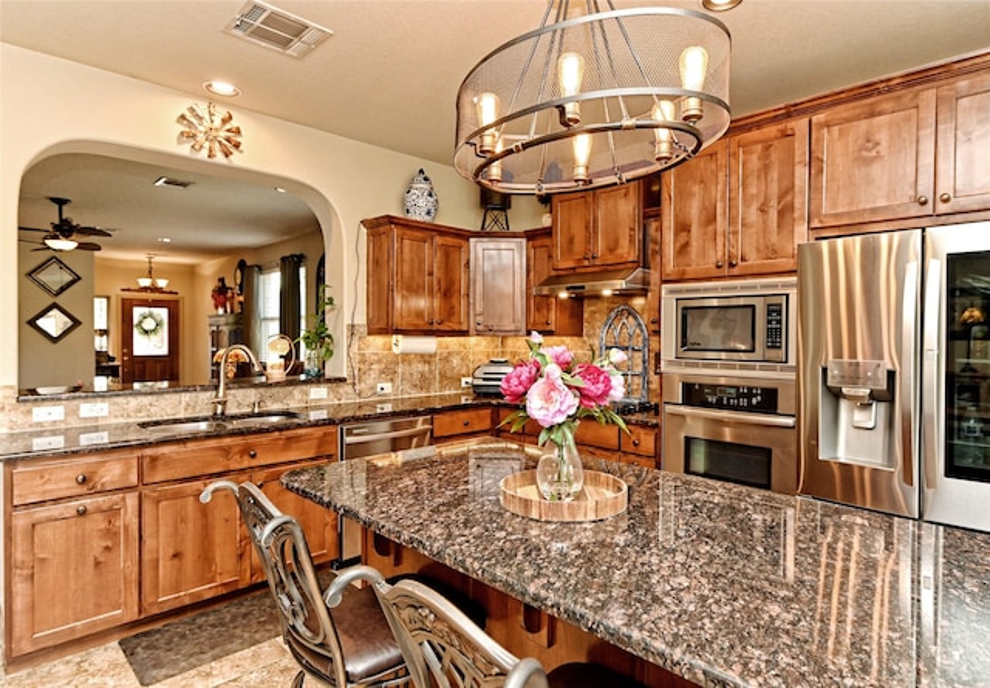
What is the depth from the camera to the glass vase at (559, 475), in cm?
156.1
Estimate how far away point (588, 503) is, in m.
1.51
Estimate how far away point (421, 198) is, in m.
4.30
